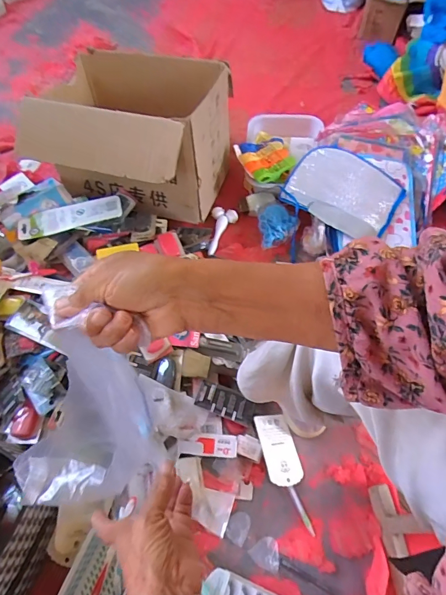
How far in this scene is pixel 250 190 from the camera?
1.062 m

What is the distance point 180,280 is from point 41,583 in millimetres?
655

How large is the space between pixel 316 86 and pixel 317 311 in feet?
4.015

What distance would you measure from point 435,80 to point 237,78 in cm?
61.7

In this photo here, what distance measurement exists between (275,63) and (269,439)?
123.8 centimetres

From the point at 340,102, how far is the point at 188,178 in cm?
70.8

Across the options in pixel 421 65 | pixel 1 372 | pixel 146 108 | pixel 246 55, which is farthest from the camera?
pixel 246 55

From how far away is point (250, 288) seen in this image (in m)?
0.284

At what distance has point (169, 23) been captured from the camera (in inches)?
56.26

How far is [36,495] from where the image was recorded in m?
0.314

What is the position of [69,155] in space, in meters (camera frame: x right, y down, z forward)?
(-0.303, -0.282, 0.762)

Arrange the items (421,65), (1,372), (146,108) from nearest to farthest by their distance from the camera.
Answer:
(1,372) → (146,108) → (421,65)

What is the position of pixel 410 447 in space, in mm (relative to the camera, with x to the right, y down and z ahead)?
(170, 136, 348)

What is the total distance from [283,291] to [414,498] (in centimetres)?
25.3

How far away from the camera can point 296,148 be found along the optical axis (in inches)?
40.84

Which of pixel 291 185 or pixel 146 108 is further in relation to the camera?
pixel 146 108

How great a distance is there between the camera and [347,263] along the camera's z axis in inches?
11.50

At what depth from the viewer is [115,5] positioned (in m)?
1.535

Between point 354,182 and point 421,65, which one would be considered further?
point 421,65

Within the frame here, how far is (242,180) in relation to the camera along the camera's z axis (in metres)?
1.079

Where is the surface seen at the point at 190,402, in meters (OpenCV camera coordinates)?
(-0.061, 0.194, 0.711)

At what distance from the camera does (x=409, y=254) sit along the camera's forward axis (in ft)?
0.966
